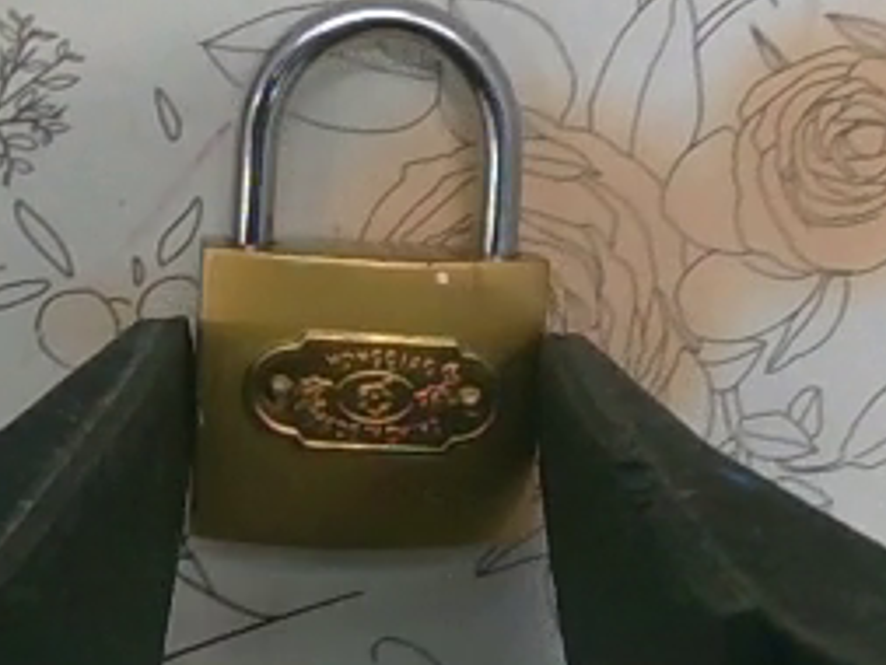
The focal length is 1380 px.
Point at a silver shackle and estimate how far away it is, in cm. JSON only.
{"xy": [323, 29], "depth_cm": 14.7}
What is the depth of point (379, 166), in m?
0.15
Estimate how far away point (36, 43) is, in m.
0.15
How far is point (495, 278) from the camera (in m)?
0.14
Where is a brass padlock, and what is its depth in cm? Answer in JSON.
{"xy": [365, 376], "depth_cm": 14.2}
